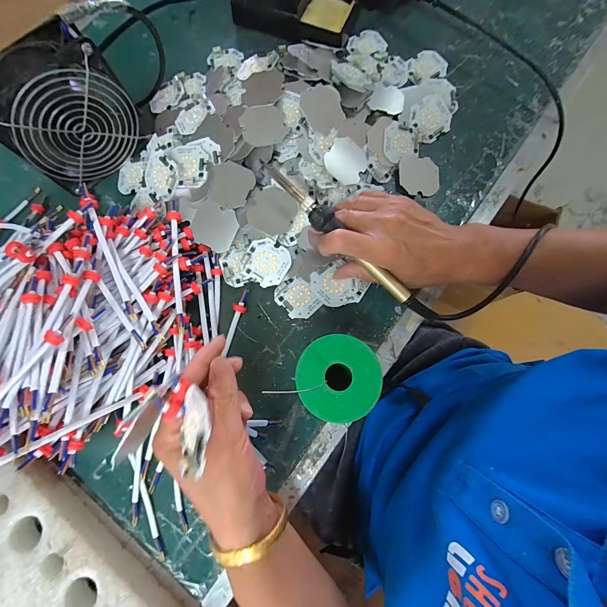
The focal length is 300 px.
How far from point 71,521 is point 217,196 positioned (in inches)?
12.88

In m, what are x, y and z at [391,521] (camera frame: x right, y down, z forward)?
(0.078, 0.195, 0.271)

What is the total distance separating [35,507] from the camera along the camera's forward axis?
264mm

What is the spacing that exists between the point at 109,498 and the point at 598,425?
1.312 ft

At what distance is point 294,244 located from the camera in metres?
0.324

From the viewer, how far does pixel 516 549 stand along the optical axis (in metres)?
0.171

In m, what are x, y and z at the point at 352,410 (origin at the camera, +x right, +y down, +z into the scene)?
(0.038, 0.083, 0.236)

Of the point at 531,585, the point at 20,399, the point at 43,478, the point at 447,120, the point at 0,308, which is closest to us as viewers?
the point at 531,585

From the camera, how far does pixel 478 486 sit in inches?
8.28

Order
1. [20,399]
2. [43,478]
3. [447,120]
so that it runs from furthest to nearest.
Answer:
[447,120]
[43,478]
[20,399]

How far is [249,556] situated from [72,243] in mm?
297

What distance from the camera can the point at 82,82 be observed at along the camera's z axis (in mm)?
277

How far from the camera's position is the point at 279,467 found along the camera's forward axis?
0.294 meters

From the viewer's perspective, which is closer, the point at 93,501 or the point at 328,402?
the point at 328,402

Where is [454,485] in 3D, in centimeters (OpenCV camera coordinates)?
(11.3, 13.6, 22.7)

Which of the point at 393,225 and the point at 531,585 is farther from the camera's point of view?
the point at 393,225

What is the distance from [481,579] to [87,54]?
487 mm

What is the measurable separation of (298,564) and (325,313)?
211 mm

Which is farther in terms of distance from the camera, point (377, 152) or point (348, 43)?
point (348, 43)

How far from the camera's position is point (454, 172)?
1.157 feet

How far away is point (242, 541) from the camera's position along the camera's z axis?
19.9 centimetres

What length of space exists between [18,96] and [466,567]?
484 mm

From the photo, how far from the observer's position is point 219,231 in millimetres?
322
